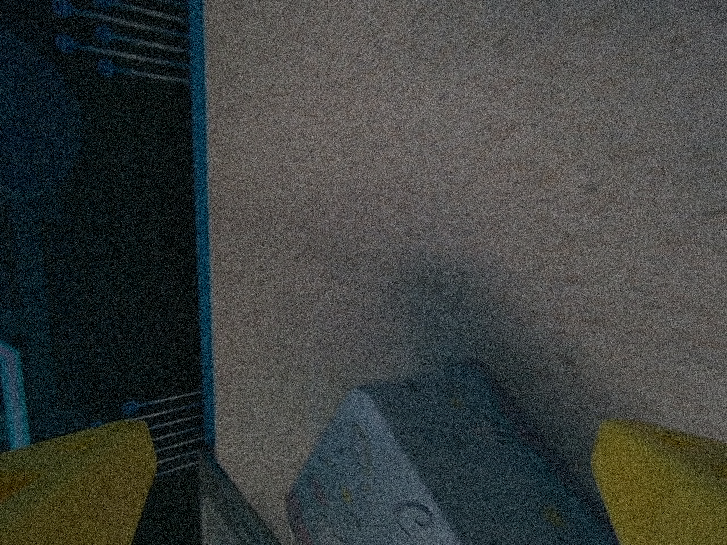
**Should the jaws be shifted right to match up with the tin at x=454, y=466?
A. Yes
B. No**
A. Yes

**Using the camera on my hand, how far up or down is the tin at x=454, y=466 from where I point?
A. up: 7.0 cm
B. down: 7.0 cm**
B. down: 7.0 cm

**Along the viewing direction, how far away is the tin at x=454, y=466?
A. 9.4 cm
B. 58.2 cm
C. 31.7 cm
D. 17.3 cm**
D. 17.3 cm

